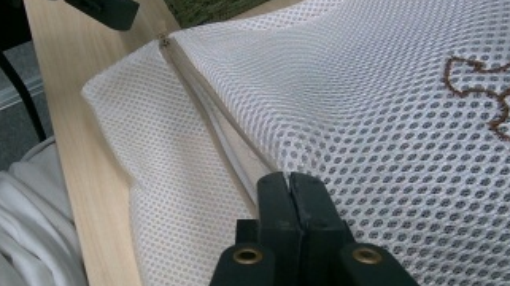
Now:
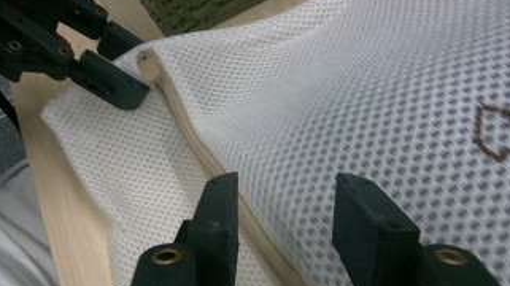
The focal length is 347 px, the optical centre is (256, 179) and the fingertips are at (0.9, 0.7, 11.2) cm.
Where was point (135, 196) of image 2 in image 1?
[155, 160]
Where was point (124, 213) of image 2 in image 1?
[144, 174]
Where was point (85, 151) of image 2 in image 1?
[115, 124]
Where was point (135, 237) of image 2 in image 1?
[152, 194]
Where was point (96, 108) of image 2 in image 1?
[125, 87]
